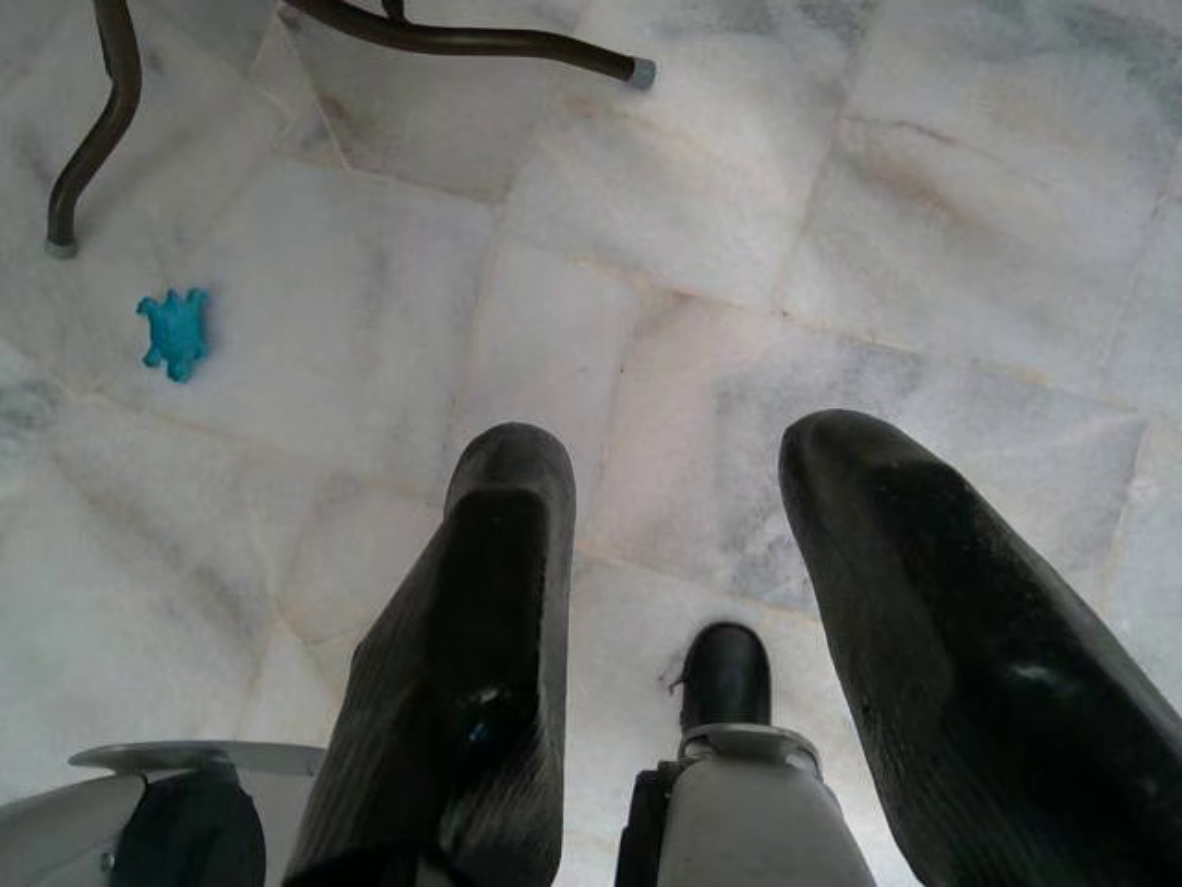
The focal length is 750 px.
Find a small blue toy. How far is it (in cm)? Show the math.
Pixel: (178, 322)
Edge pixels: (172, 289), (172, 379)
Apparent span = 379 - 289 = 90 px
True span ≈ 9.3 cm
Distance from the camera = focal length * true span / apparent span = 750 * 9.3 / 90 = 77.5 cm
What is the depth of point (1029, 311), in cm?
64.0
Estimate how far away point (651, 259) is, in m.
0.688
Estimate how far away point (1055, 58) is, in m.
0.669
